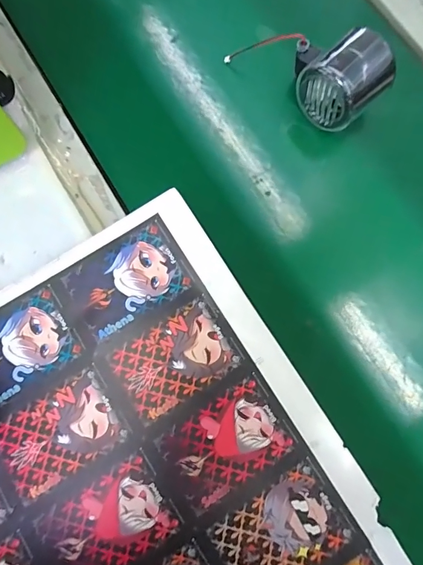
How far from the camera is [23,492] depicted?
0.248 metres

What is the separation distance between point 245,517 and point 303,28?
0.417m

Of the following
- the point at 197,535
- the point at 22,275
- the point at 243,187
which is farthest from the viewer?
the point at 243,187

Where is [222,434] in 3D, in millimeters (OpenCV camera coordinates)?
(8, 104, 255)

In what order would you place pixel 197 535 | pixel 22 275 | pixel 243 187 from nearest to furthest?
pixel 197 535
pixel 22 275
pixel 243 187

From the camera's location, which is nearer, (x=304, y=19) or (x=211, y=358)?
(x=211, y=358)

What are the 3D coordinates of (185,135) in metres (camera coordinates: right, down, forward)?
(-0.023, -0.131, 0.333)

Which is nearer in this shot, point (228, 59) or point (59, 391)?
point (59, 391)

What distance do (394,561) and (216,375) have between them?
16.7cm

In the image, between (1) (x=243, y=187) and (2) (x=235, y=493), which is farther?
(1) (x=243, y=187)

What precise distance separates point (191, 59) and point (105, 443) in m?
0.326

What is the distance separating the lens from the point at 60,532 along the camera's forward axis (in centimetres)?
24.2

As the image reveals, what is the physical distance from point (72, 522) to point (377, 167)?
550 millimetres

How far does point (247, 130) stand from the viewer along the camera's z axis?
13.56 inches

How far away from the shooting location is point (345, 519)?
0.247 m

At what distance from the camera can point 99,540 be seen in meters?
0.241

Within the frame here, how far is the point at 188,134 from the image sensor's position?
1.094 ft

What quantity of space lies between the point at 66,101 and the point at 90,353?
0.216 metres

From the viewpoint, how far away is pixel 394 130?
19.87 inches

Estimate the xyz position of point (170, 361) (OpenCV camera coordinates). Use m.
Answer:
(-0.029, 0.056, 0.264)

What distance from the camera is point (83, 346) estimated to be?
10.48 inches

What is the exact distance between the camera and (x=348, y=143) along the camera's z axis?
53.1 centimetres

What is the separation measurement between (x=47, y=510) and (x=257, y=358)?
0.171 metres
